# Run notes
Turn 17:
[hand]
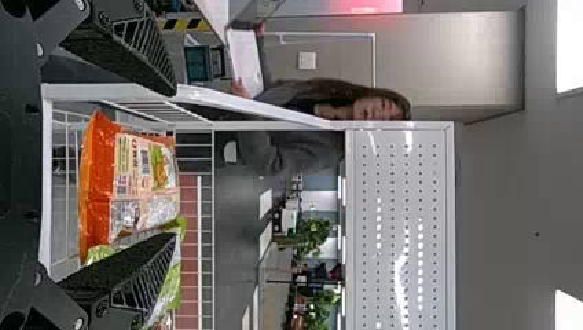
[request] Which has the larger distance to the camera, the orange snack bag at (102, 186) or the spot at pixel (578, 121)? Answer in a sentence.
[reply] Of the orange snack bag at (102, 186) and the spot at pixel (578, 121), the one with the larger depth is the spot at pixel (578, 121).
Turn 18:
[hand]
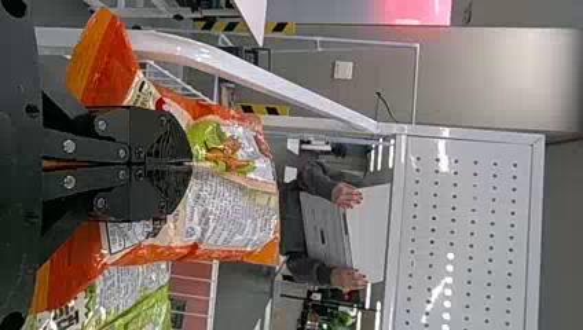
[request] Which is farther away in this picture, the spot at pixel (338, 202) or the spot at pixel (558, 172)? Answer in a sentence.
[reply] Of the spot at pixel (338, 202) and the spot at pixel (558, 172), the one farther from the camera is the spot at pixel (558, 172).
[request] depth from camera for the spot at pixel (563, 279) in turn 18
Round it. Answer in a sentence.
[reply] The spot at pixel (563, 279) in turn 18 has a depth from the camera of 1.9 meters.
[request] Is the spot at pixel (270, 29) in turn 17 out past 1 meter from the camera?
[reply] Yes
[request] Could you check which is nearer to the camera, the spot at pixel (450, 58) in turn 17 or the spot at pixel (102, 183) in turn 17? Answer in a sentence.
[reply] Measured from the camera, the closer of the spot at pixel (450, 58) in turn 17 and the spot at pixel (102, 183) in turn 17 is the spot at pixel (102, 183) in turn 17.
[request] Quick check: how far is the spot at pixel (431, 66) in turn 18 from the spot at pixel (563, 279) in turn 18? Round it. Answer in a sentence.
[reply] As the crow flies, the spot at pixel (431, 66) in turn 18 to the spot at pixel (563, 279) in turn 18 is 1.6 meters.
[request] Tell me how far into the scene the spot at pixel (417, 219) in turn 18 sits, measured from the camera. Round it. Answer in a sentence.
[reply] Seen from the camera, the spot at pixel (417, 219) in turn 18 lies at a depth of 0.4 meters.
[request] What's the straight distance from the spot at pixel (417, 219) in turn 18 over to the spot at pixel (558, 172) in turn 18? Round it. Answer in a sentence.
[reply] The segment joining the spot at pixel (417, 219) in turn 18 and the spot at pixel (558, 172) in turn 18 has a length of 2.3 meters.
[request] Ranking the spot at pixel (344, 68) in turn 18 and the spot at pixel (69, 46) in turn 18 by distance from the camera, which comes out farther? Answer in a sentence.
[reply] Of the spot at pixel (344, 68) in turn 18 and the spot at pixel (69, 46) in turn 18, the one with the larger depth is the spot at pixel (344, 68) in turn 18.
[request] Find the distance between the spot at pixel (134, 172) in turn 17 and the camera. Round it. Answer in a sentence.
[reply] The distance between the lens and the spot at pixel (134, 172) in turn 17 is 0.4 meters.
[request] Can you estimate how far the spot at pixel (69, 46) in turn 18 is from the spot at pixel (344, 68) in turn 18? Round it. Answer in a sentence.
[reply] Between the spot at pixel (344, 68) in turn 18 and the spot at pixel (69, 46) in turn 18, the distance is 2.0 meters.
